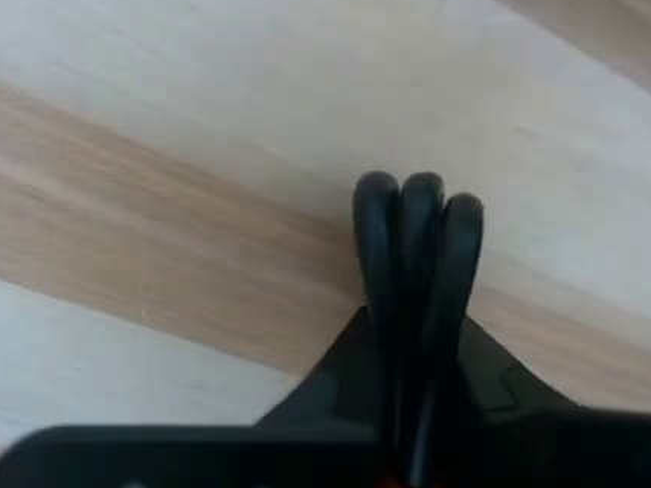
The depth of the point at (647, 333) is 122 millimeters.
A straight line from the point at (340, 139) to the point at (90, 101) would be 50 millimeters long.
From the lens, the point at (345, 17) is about 97 millimeters away.
